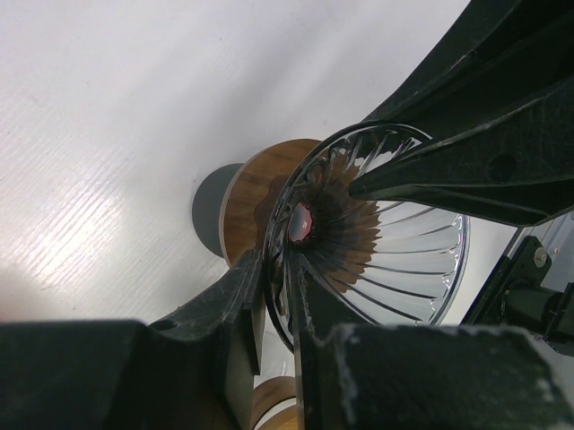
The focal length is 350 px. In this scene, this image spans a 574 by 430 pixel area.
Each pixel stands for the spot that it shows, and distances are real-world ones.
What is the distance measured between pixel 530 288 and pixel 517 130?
0.48 meters

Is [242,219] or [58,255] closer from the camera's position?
[242,219]

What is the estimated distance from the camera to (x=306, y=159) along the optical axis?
13.6 cm

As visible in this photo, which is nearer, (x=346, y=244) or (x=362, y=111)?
(x=346, y=244)

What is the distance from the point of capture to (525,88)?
0.12 meters

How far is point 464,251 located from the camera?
170 millimetres

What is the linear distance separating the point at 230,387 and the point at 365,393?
0.114ft

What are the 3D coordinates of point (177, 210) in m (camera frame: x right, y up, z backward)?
(-0.100, 0.007, -0.310)

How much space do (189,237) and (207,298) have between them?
0.772ft

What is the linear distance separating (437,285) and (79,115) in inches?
11.19

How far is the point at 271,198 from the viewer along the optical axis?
19.2 centimetres

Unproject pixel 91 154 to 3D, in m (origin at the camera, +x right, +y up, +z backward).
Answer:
(-0.160, 0.051, -0.280)

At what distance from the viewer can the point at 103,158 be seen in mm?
284

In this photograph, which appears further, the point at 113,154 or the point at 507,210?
the point at 113,154

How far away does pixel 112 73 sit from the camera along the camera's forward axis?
28.1 centimetres

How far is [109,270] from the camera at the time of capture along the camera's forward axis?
0.29 metres

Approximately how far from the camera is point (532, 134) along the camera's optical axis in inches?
3.50

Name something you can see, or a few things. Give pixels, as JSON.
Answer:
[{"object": "glass dripper", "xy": [395, 261]}]
